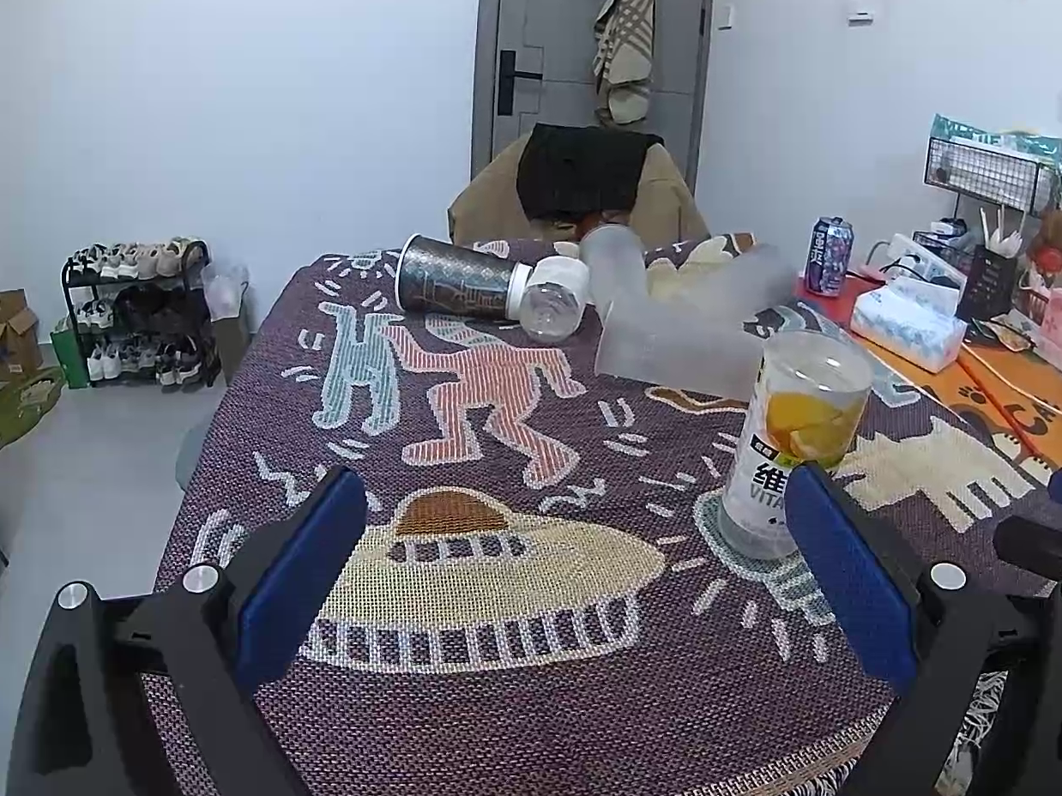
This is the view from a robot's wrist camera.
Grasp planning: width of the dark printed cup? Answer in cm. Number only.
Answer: 7
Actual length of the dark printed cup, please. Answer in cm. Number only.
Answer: 13
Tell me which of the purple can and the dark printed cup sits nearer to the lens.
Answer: dark printed cup
